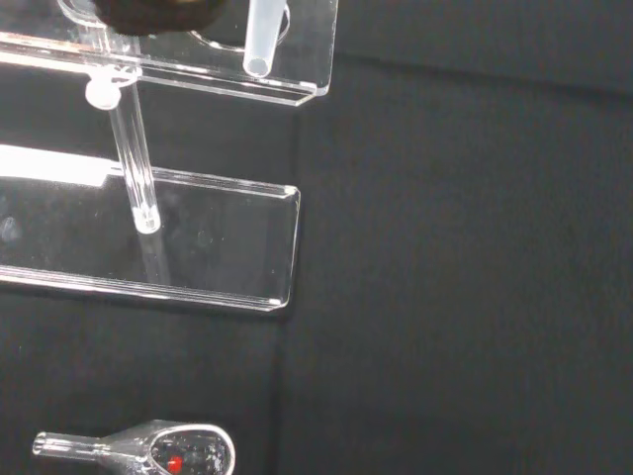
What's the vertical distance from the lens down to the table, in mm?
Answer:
362 millimeters
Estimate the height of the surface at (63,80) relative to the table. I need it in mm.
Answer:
0 millimeters
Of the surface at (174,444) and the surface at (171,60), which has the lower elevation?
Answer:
the surface at (174,444)
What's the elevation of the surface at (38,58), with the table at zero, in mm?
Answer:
179 millimeters
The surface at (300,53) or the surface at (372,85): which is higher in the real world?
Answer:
the surface at (300,53)
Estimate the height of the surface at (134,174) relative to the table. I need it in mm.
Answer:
67 millimeters
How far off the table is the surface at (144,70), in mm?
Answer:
182 millimeters
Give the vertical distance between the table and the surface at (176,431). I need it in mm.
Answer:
26 millimeters
